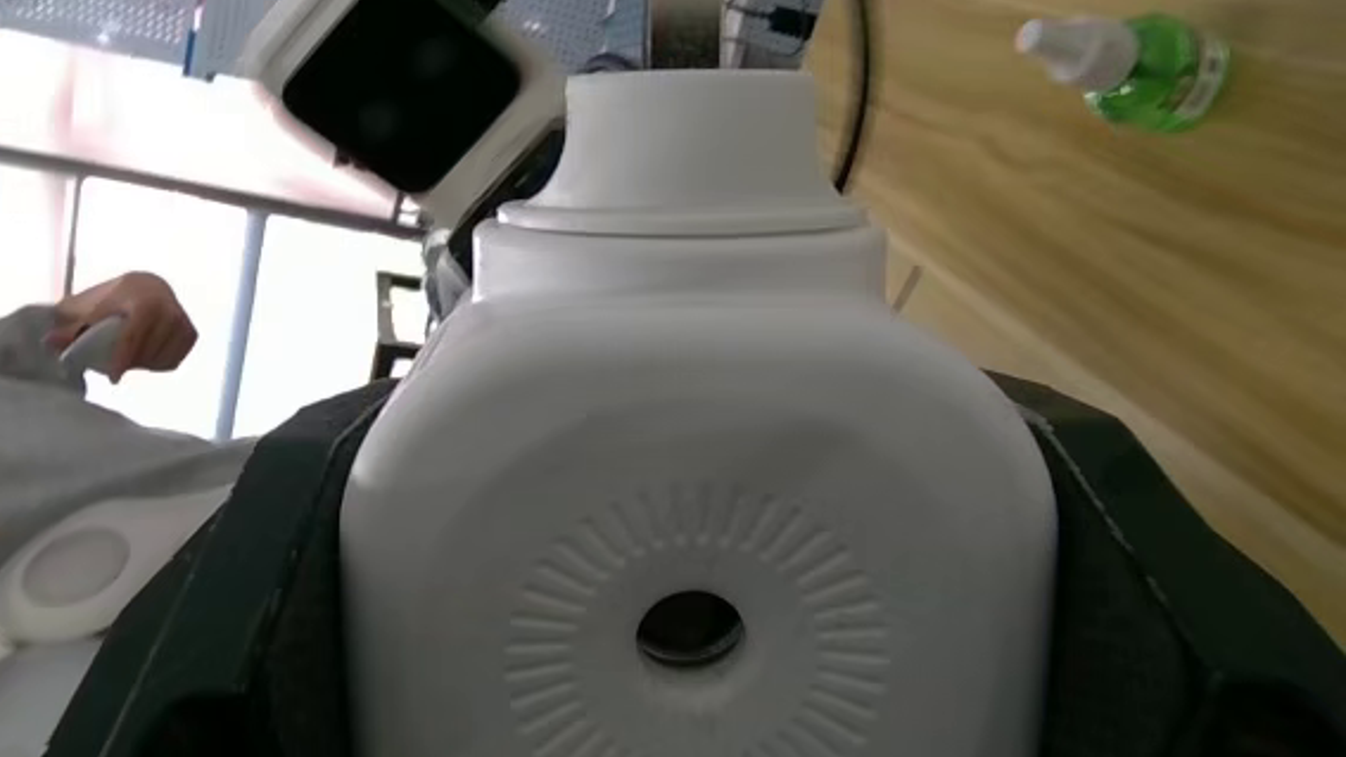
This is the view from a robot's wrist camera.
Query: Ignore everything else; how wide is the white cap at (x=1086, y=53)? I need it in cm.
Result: It's about 2.6 centimeters across.
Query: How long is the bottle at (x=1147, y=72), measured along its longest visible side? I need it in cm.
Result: It comes to about 6.5 centimeters.
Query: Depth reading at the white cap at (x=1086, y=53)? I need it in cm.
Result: I'd estimate 35.5 centimeters.
